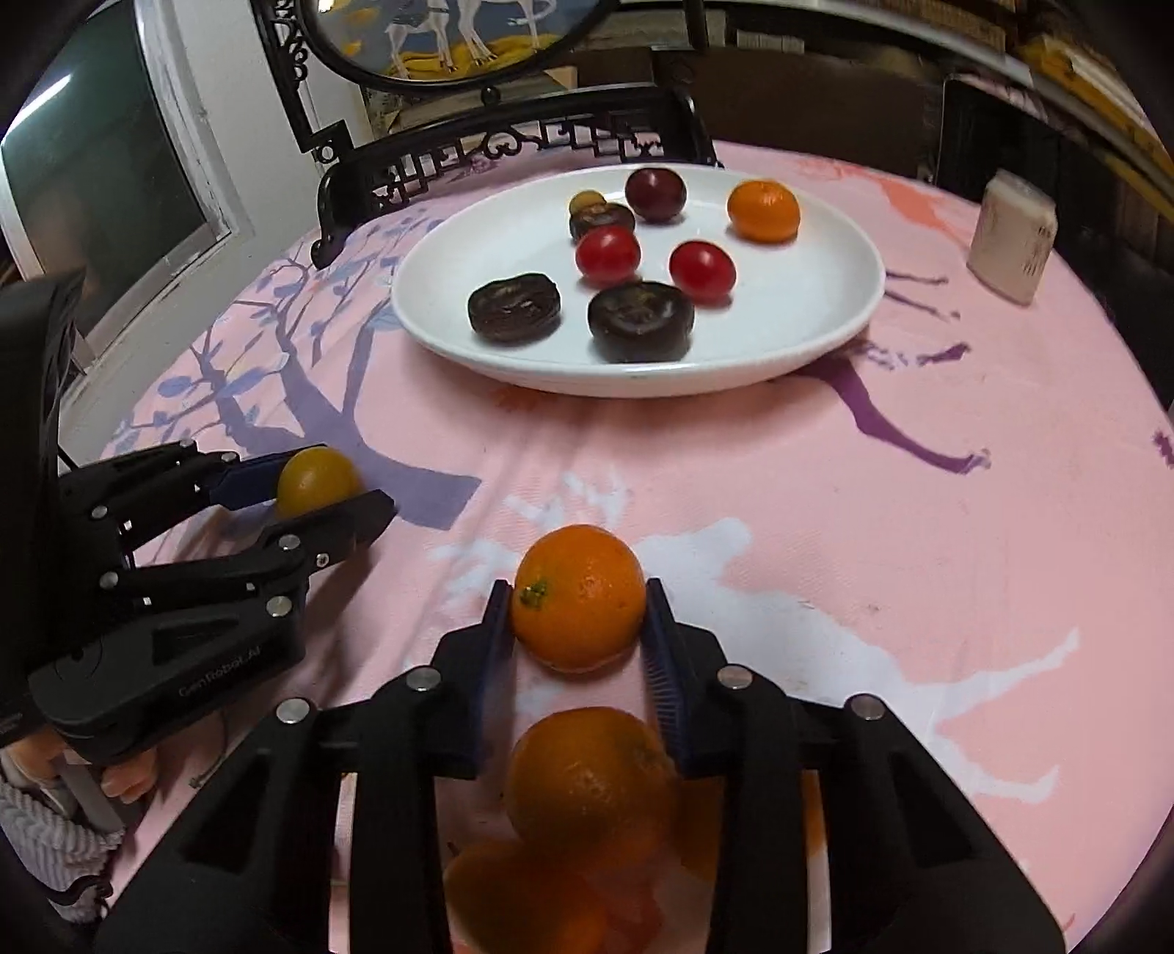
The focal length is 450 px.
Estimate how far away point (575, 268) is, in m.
0.237
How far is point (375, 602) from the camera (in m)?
0.140
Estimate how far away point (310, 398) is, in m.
0.215
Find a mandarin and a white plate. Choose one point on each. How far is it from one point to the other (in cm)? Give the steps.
Mandarin: pixel (577, 607), depth ≈ 10.3 cm
White plate: pixel (800, 296), depth ≈ 19.6 cm
Difference in the image plane ≈ 16.6 cm
Depth difference = 19.6 - 10.3 = 9.3 cm
Total distance = √(difference in the image plane² + depth difference²) = √(16.6² + 9.3²) = 19.0 cm
